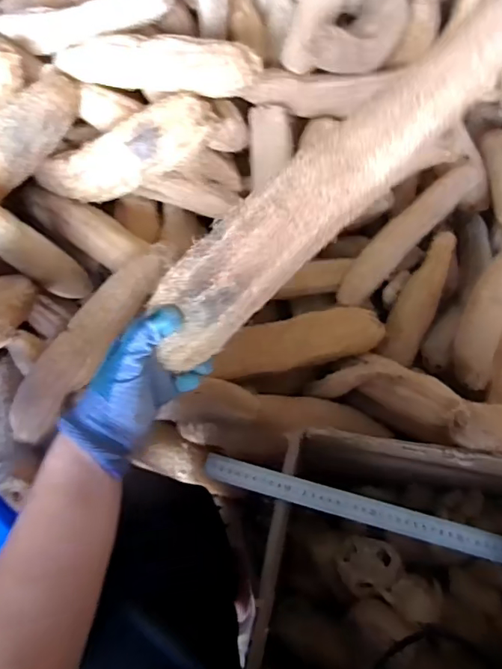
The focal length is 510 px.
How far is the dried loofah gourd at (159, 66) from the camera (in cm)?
80.4
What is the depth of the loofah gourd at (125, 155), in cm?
83.3
